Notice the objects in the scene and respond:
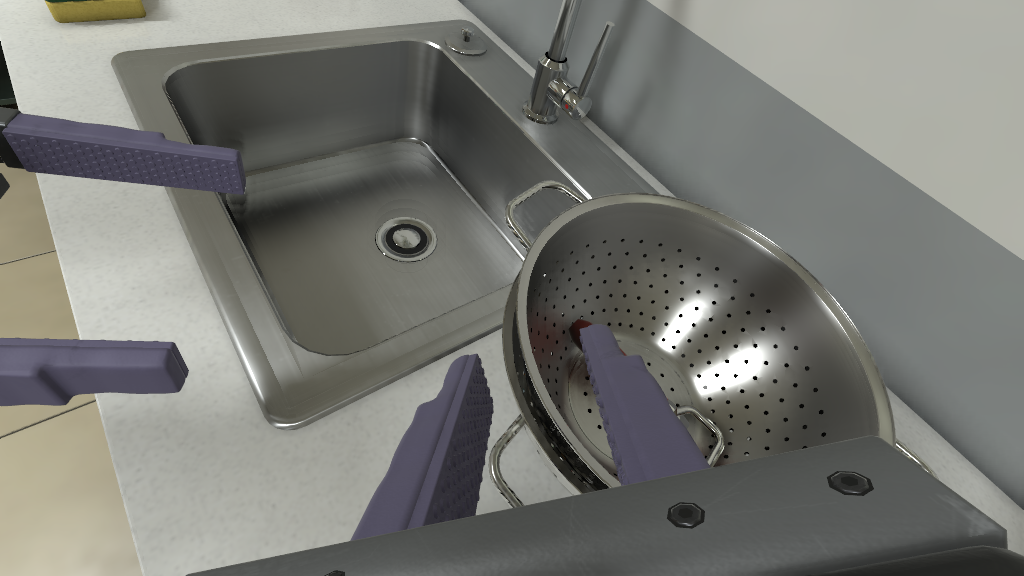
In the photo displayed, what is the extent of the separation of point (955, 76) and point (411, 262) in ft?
1.965

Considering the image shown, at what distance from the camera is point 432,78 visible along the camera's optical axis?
0.760 m

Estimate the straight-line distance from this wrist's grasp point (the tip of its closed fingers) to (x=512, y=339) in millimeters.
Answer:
127

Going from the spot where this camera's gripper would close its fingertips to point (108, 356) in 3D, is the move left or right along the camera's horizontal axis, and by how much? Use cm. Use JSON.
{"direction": "left", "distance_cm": 15.6}

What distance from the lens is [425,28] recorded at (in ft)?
2.451

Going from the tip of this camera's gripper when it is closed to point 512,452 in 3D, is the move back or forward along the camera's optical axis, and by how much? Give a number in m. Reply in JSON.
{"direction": "forward", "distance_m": 0.187}

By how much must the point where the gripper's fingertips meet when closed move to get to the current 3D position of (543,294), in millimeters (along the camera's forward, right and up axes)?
(158, 14, 27)

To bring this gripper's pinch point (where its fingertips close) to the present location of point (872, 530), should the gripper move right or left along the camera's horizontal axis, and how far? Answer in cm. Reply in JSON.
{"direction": "right", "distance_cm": 3.1}

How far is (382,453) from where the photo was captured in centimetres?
34.9

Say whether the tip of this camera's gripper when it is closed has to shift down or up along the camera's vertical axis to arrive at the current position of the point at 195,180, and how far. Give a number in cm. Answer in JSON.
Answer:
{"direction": "up", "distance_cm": 9.0}

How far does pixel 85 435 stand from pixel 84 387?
1295 mm

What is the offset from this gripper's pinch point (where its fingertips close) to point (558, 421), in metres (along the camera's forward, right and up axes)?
(0.047, 0.014, -0.034)

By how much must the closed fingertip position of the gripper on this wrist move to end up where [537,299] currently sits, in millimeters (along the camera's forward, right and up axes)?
(150, 9, 23)

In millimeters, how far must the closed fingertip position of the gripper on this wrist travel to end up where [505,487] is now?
85

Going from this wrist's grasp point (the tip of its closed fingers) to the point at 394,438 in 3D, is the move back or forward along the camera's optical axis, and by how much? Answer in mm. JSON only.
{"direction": "forward", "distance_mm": 174}

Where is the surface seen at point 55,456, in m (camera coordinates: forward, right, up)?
(1.068, -1.044, -0.385)

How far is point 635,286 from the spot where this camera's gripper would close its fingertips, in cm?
23.4

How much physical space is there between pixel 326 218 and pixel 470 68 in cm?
31.1

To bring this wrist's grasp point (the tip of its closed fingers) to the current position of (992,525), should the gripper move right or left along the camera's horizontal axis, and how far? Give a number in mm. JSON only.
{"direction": "right", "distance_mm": 41}

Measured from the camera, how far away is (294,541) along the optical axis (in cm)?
30.5
